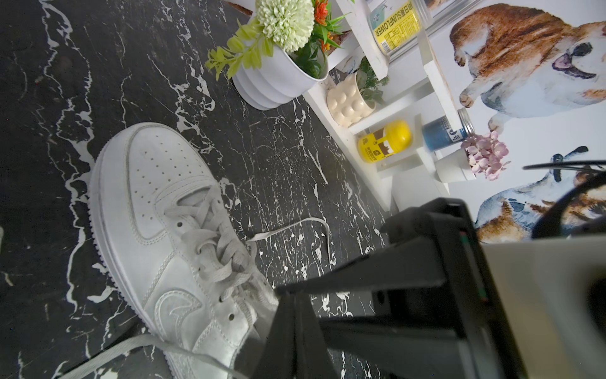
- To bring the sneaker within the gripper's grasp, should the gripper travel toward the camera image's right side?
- No
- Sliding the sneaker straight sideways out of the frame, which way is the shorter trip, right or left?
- Left
